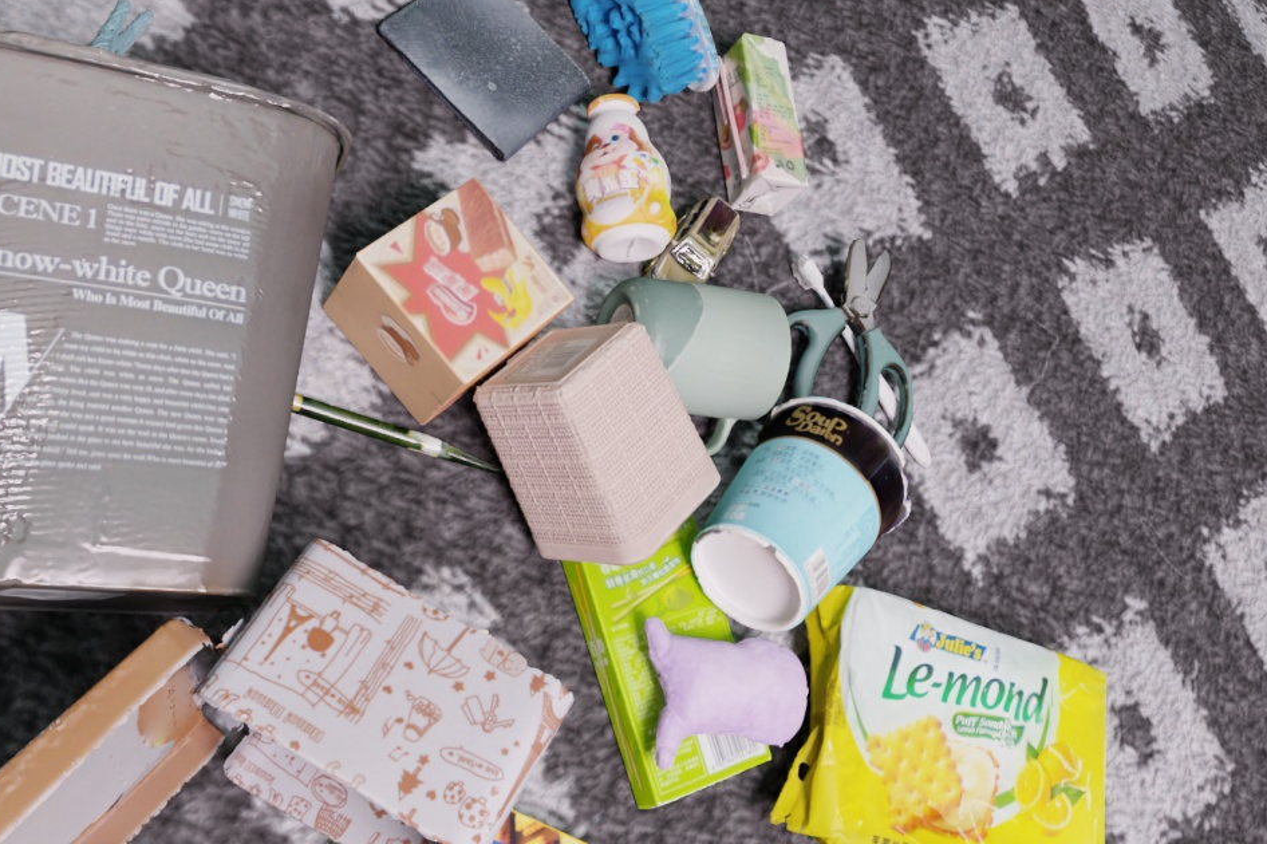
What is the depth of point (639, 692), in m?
0.721
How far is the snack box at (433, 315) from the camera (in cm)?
71.3
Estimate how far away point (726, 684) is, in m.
0.689
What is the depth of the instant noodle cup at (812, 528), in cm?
75.3
